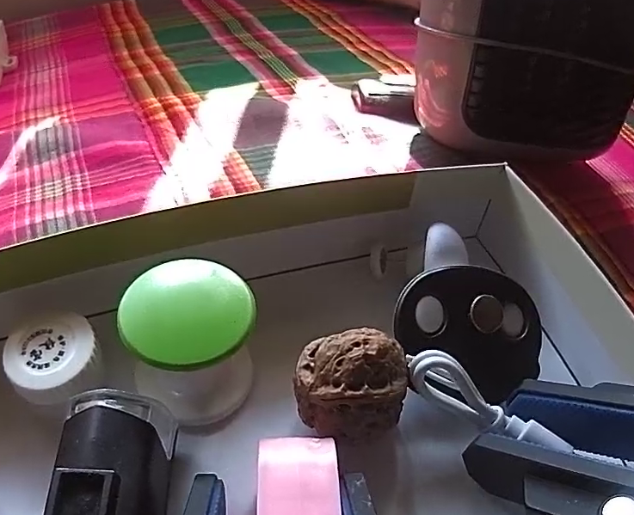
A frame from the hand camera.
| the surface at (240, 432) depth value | 13.3 cm |
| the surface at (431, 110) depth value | 23.2 cm |
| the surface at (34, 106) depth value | 25.2 cm |
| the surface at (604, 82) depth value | 21.3 cm |
